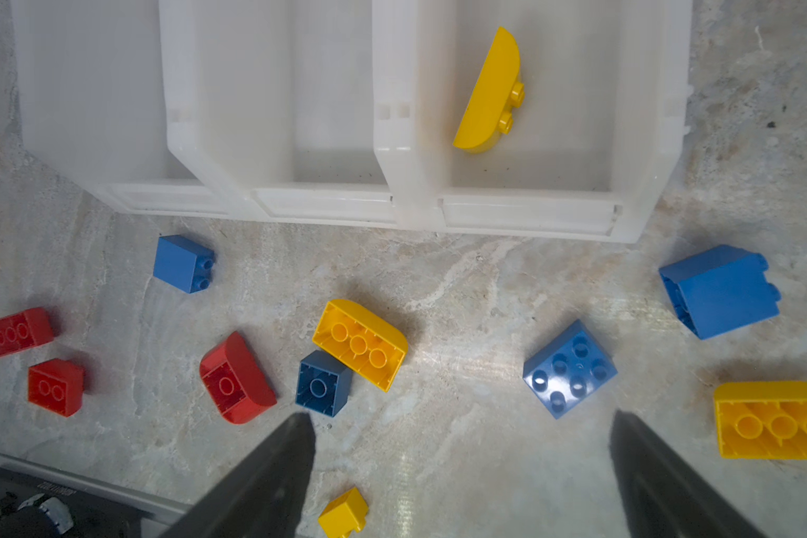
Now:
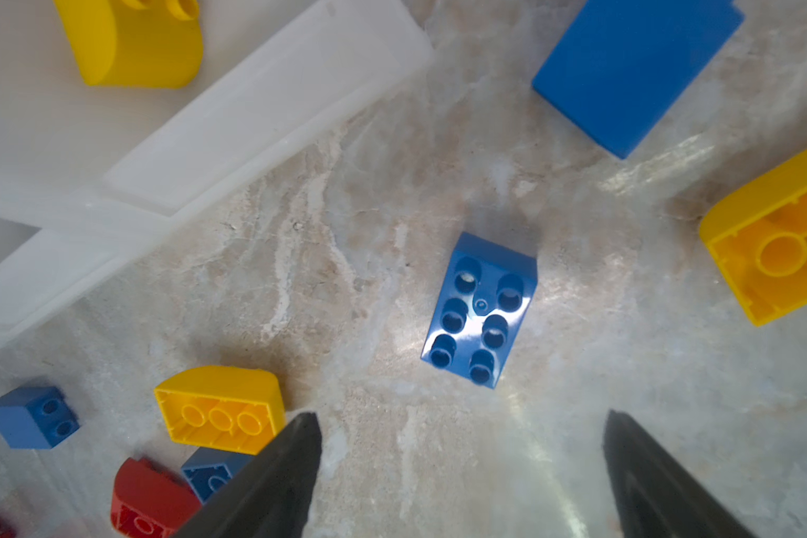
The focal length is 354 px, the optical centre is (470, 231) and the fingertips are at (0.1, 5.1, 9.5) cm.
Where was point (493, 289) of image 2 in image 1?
[589, 362]
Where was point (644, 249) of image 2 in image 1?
[673, 386]
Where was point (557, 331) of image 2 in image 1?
[600, 406]
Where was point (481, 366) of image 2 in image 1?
[558, 403]
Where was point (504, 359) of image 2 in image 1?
[572, 406]
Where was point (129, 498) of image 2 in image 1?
[232, 360]
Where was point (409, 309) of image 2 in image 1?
[517, 343]
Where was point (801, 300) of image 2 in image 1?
[748, 455]
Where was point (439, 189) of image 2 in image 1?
[578, 289]
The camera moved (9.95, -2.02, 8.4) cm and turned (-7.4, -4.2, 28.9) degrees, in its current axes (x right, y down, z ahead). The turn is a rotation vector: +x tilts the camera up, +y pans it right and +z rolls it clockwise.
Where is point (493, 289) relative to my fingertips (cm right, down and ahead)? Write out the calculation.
Same point in image 1: (589, 362)
Lens distortion: small
With the camera's turn undone = (589, 362) rotated by (7.4, 4.2, -28.9) degrees = (652, 238)
Parallax in x = 652 − 493 = 159 px
Pixels from centre = 652 − 470 = 182 px
Depth = (focal length × move right − pixels from centre × move ahead) ÷ parallax = (354 × 9.95 − 182 × 8.4) ÷ 159 = (3522.3 − 1528.8) ÷ 159 = 1993.5 ÷ 159 = 12.5 cm
Right of the camera = (x − centre x) × depth ÷ focal length = (493 − 470) × 12.5 ÷ 354 = 0.8 cm
Down from the camera = (y − centre y) × depth ÷ focal length = (289 − 231) × 12.5 ÷ 354 = 2.0 cm
From the fingertips = (right, down, depth) − fingertips = (0.8, 2.0, 12.5) − (0.1, 5.1, 9.5) = (0.7, -3.1, 3.0) cm
Between the fingers? no
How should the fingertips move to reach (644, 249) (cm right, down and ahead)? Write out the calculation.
Same point in image 1: (673, 386)
Lens distortion: small
With the camera's turn undone = (673, 386) rotated by (7.4, 4.2, -28.9) degrees = (742, 218)
Parallax in x = 742 − 644 = 98 px
Pixels from centre = 742 − 470 = 272 px
Depth = (focal length × move right − pixels from centre × move ahead) ÷ parallax = (354 × 9.95 − 272 × 8.4) ÷ 98 = (3522.3 − 2284.8) ÷ 98 = 1237.5 ÷ 98 = 12.6 cm
Right of the camera = (x − centre x) × depth ÷ focal length = (644 − 470) × 12.6 ÷ 354 = 6.2 cm
Down from the camera = (y − centre y) × depth ÷ focal length = (249 − 231) × 12.6 ÷ 354 = 0.6 cm
From the fingertips = (right, down, depth) − fingertips = (6.2, 0.6, 12.6) − (0.1, 5.1, 9.5) = (6.1, -4.5, 3.1) cm
Between the fingers? no
